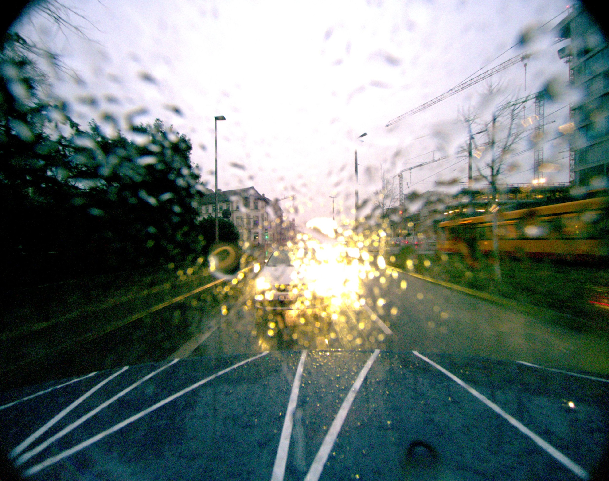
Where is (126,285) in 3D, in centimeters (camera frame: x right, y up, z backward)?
(-463, -111, -553)

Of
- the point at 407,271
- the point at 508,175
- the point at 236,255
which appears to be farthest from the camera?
the point at 236,255

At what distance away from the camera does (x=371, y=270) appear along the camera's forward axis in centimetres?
1150

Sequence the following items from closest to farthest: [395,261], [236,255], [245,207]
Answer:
1. [236,255]
2. [395,261]
3. [245,207]

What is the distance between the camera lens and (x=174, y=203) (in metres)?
10.3

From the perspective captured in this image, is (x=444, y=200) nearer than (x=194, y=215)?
No

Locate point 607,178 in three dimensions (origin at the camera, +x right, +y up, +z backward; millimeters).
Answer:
(39917, 8508, -28243)

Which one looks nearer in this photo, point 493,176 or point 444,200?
point 493,176

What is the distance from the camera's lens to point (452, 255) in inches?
739

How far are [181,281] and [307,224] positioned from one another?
46384 mm

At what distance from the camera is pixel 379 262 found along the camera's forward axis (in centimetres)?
1387

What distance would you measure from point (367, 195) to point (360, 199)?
596 centimetres

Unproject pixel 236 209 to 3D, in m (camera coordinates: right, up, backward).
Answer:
(-16.97, 8.14, -52.69)

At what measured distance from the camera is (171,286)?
7325mm

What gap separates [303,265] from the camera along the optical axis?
21.9 ft

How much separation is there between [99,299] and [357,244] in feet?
67.1

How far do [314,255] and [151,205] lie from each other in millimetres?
7114

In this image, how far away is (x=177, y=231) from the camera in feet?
34.8

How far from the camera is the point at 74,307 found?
4319 mm

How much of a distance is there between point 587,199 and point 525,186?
74.1 m

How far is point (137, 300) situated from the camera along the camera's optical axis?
19.3 ft

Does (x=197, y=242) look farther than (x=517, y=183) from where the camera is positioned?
No

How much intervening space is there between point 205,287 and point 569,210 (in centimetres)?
1641
